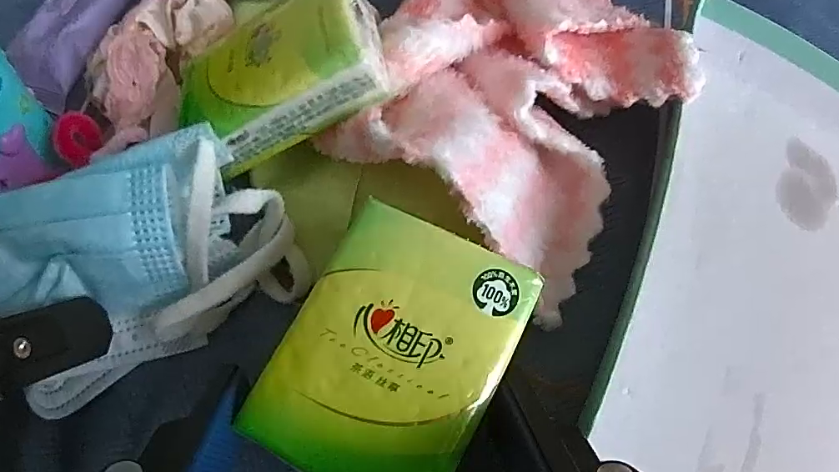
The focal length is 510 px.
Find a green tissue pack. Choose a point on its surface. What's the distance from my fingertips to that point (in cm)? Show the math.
Where the fingertips would meet: at (366, 381), depth: about 12.9 cm
Green tissue pack: at (387, 361), depth: about 10.2 cm
Ahead = object depth - fingertip depth = 10.2 - 12.9 = -2.7 cm
Right of the fingertips: about 0.4 cm
Down from the fingertips: about -1.2 cm
Straight-line distance = sqrt(ahead^2 + right^2 + down^2) = sqrt((-2.7)^2 + 0.4^2 + (-1.2)^2) = 3.0 cm
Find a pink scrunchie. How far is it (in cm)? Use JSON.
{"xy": [153, 42], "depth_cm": 16.2}
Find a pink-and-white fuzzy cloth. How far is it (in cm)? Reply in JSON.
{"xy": [504, 84], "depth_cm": 14.0}
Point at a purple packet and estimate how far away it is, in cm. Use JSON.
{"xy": [77, 18], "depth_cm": 20.4}
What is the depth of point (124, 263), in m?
0.125
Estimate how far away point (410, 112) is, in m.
0.132
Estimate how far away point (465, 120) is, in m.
0.128
